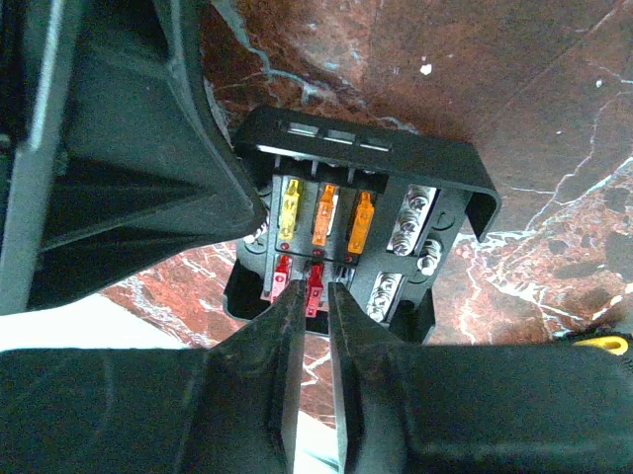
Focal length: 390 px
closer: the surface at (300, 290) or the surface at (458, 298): surface at (300, 290)
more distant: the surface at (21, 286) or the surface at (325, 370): surface at (325, 370)
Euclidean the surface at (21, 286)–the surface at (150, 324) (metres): 0.168
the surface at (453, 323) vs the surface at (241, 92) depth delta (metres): 0.064
